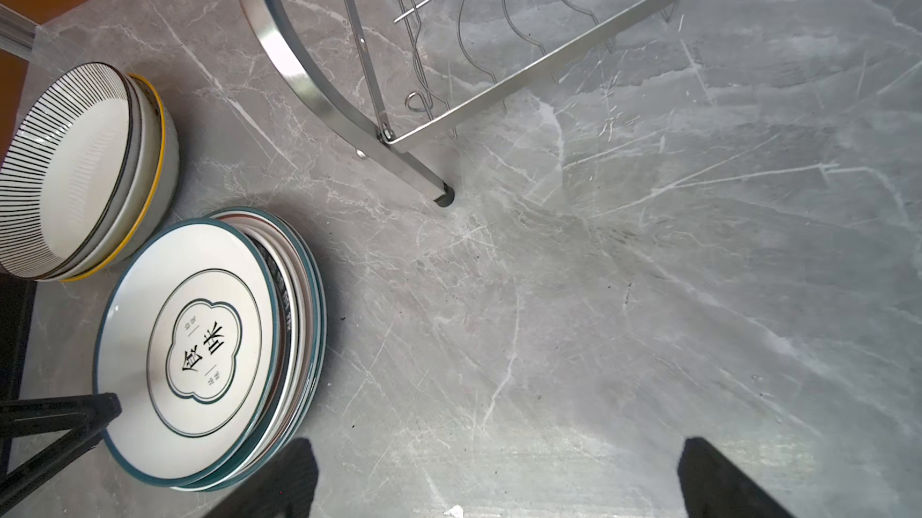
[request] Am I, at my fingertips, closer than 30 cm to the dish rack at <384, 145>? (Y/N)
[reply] Y.
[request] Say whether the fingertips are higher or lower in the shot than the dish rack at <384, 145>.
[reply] Lower.
